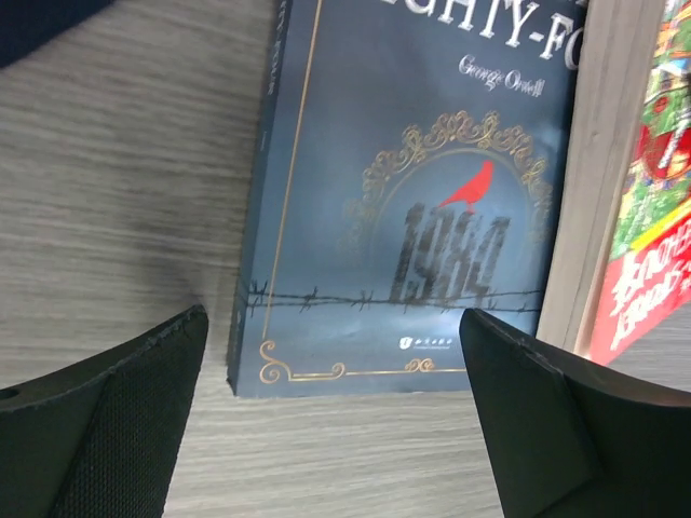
Give me the range from the camera to the surface at column 269, row 479.
19.1 cm

Does the surface at column 8, row 122 appear closer to the camera than the surface at column 650, row 454 in this picture? (yes/no)
No

What is the direct line distance between the surface at column 8, row 122 and the surface at column 650, row 454?
16.0 cm

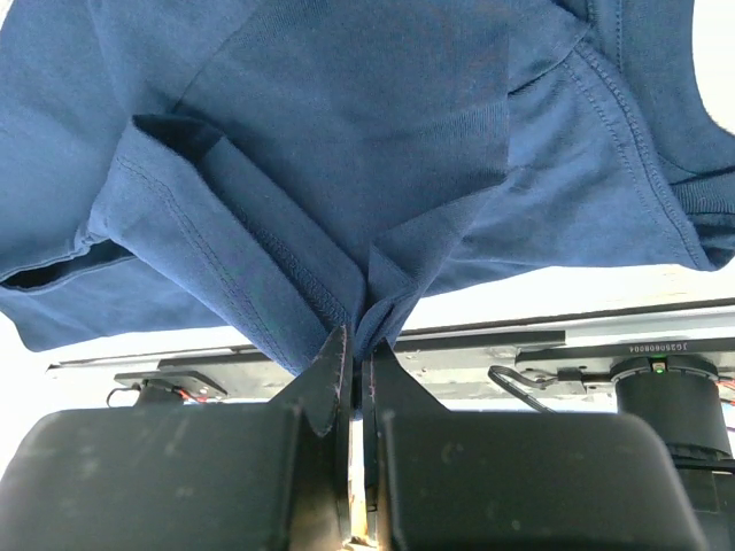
Give me the range from the camera to the surface at column 556, row 394.
40.0 cm

Does the surface at column 128, row 230 appear closer to the camera than the surface at column 477, row 93 in this picture? (yes/no)
No

What is the direct line distance between the surface at column 128, row 230 and the surface at column 556, row 394?
36.2 cm

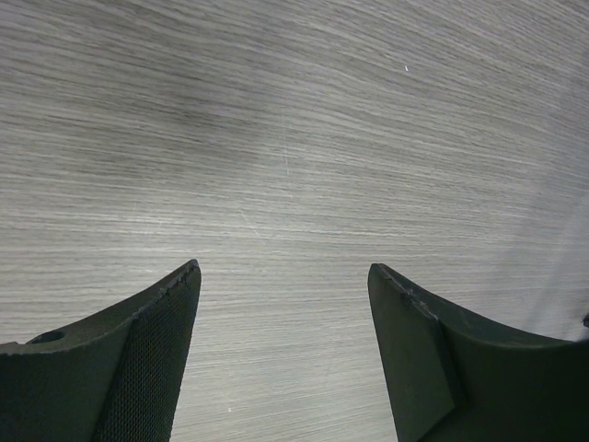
Give me the range from the camera to the surface at column 299, row 125.
19.4 cm

Does the surface at column 396, row 244 appear closer to the camera than the surface at column 316, row 58 in this picture? (yes/no)
No

What is the direct line distance between the surface at column 243, row 189 and the surface at column 396, row 244?
12.5 cm

